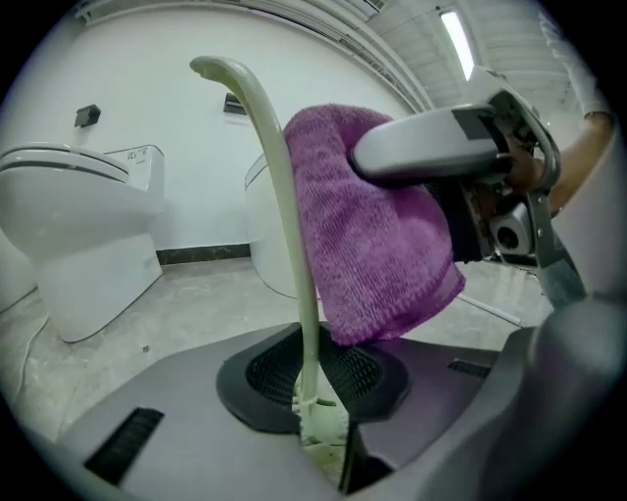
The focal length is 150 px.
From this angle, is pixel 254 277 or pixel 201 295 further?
pixel 254 277

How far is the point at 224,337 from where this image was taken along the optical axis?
27.6 centimetres

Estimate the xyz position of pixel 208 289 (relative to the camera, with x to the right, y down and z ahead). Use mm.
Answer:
(-392, 145, 485)

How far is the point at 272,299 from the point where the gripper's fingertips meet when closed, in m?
0.391

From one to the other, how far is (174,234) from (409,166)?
107.3 centimetres

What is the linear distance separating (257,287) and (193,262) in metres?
0.565

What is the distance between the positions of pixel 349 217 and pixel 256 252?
24.51 inches

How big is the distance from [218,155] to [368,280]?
3.564 feet

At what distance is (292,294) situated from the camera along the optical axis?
47.2 cm

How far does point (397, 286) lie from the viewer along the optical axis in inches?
2.73

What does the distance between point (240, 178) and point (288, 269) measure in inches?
30.00

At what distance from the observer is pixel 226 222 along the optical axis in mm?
854

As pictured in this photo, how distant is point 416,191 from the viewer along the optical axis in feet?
0.269

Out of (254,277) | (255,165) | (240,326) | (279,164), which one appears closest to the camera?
(279,164)

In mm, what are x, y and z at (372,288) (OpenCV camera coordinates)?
(32, 19, 72)

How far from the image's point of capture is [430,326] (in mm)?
313

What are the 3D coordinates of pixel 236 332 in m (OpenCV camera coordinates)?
(-0.174, 0.190, 0.297)

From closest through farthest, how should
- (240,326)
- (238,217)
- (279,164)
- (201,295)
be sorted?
(279,164), (240,326), (201,295), (238,217)

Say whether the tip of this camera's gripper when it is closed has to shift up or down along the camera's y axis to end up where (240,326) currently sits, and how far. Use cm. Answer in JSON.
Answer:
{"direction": "down", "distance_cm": 13.3}

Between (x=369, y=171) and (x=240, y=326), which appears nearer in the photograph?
(x=369, y=171)

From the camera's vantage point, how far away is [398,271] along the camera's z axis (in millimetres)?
71

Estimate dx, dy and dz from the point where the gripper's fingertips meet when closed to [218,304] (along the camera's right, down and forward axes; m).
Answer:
(-0.293, 0.113, 0.288)

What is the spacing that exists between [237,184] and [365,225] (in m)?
1.001

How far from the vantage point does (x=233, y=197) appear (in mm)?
844

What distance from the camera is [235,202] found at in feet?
2.814

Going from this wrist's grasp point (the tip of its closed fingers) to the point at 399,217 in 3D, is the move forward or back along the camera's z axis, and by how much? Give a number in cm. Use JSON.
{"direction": "back", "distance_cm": 3.3}

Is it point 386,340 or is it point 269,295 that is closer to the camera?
point 386,340
